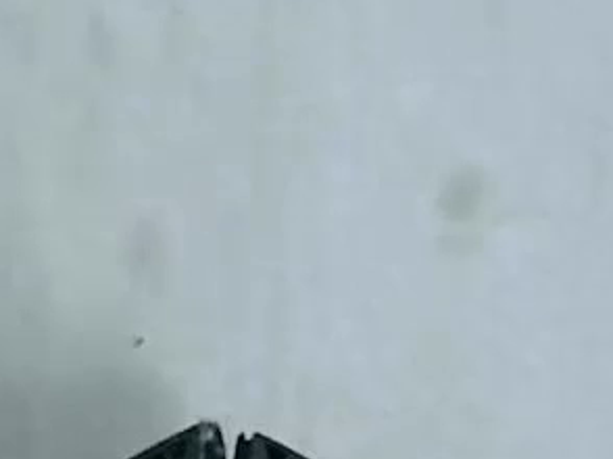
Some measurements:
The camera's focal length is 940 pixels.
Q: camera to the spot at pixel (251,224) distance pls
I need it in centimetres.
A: Roughly 17.8 cm.
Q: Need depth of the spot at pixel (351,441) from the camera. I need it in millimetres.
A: I'd say 183 mm.
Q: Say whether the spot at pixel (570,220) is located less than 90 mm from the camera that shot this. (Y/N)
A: N.
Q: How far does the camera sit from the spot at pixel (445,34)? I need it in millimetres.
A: It's 192 mm away.
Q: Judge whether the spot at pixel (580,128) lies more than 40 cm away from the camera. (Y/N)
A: N.
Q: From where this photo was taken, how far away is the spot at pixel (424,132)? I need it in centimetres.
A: I'd estimate 19.3 cm.
